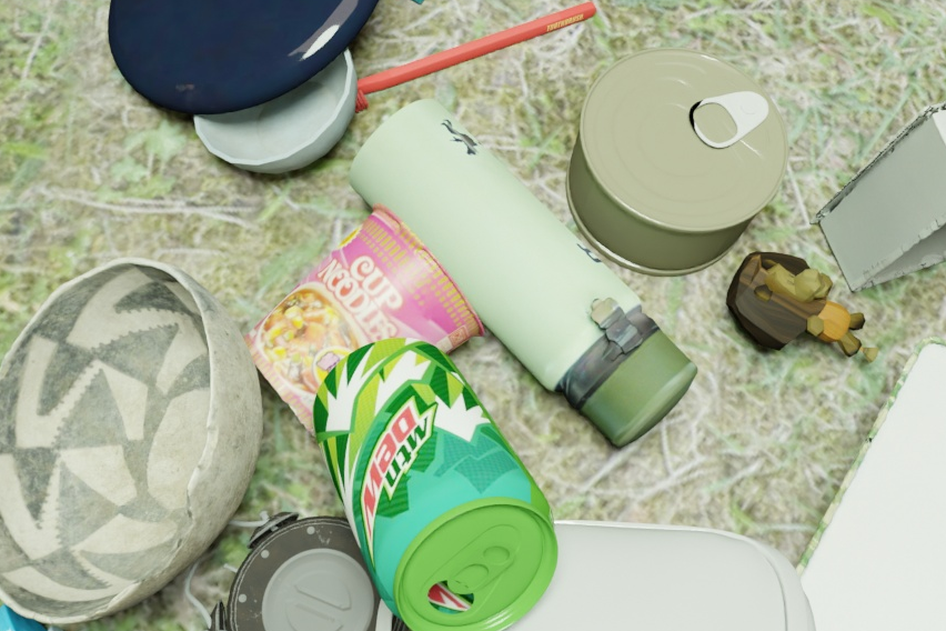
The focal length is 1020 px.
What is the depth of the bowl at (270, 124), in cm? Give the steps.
Opposite edges: (203, 144), (357, 77)
True size across the view ≈ 10.5 cm
Size in the image = √((357 - 203)² + (144 - 77)²) = 168 px
Distance = focal length × true size / size in the image = 1020 × 10.5 / 168 = 63.8 cm
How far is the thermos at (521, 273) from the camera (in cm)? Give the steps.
Opposite edges: (376, 128), (664, 416)
True size across the view ≈ 23.8 cm
Size in the image = √((664 - 376)² + (416 - 128)²) = 407 px
Distance = focal length × true size / size in the image = 1020 × 23.8 / 407 = 59.6 cm
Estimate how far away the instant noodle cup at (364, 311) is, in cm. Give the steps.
Opposite edges: (276, 392), (438, 262)
True size across the view ≈ 11.6 cm
Size in the image = √((438 - 276)² + (392 - 262)²) = 208 px
Distance = focal length × true size / size in the image = 1020 × 11.6 / 208 = 56.9 cm
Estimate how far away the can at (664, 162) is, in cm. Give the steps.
Opposite edges: (672, 49), (672, 276)
True size across the view ≈ 14.4 cm
Size in the image = 276 - 49 = 227 px
Distance = focal length × true size / size in the image = 1020 × 14.4 / 227 = 64.7 cm
